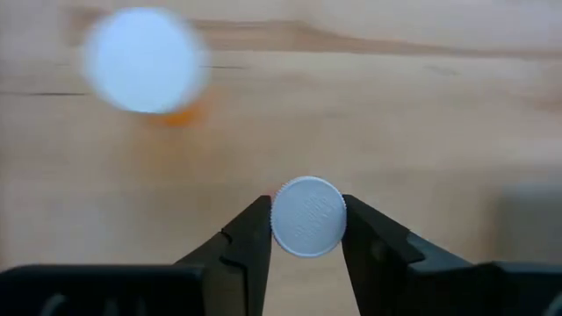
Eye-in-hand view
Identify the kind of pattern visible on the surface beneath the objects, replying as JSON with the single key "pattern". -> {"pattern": "wood grain"}
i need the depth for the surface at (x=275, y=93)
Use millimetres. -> 208
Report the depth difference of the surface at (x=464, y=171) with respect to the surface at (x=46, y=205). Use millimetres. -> 71
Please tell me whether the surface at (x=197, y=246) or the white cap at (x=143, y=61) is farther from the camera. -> surface at (x=197, y=246)
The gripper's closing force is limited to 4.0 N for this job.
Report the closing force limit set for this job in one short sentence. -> The closing force limit is 4.0 N.
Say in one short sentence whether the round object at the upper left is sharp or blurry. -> The round object at the upper left is blurry.
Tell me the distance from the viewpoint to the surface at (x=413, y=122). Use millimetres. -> 233
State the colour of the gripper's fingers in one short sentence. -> The gripper's fingers are black.
